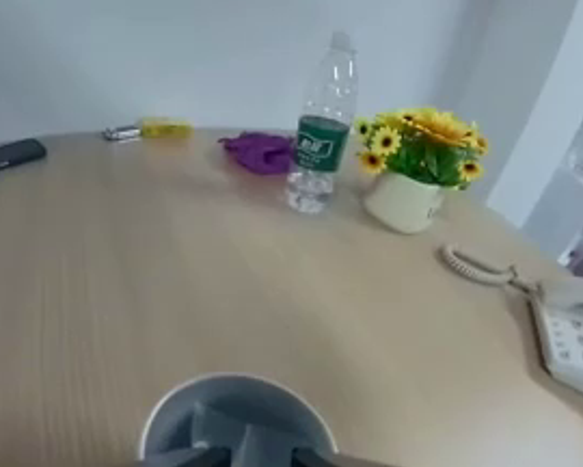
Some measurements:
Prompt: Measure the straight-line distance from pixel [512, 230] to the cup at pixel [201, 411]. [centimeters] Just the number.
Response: 69.6

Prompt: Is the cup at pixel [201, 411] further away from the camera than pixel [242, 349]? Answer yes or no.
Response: No

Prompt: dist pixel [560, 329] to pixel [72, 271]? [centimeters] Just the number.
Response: 54.3

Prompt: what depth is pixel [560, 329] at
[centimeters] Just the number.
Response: 32.3

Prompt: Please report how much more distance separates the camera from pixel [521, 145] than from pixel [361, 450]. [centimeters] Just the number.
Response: 74.1

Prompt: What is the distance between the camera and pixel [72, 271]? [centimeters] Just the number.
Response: 27.3

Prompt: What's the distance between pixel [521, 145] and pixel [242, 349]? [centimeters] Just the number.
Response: 109.5

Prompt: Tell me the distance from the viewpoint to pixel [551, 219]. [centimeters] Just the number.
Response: 136.9

